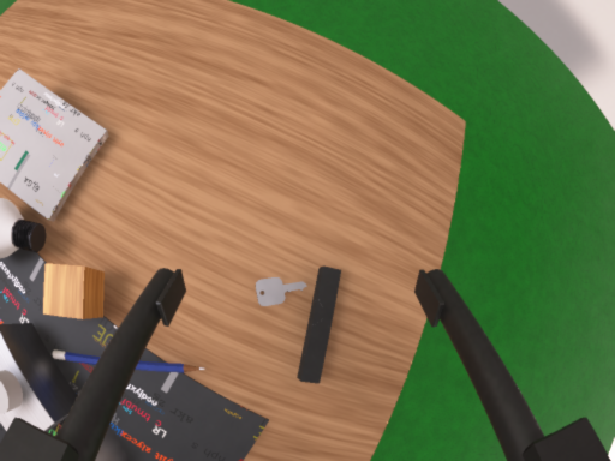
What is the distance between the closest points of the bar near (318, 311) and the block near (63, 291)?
0.179 m.
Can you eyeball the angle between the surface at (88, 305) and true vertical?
2°.
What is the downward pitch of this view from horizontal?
70°.
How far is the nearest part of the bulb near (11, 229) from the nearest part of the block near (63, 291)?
0.024 m.
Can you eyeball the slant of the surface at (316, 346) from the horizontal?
0°.
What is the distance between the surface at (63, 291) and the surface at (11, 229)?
0.081 m.
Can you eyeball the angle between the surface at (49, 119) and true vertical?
71°.
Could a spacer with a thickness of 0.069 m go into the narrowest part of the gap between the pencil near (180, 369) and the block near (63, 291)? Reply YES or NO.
NO.
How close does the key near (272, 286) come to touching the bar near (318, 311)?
0.008 m.
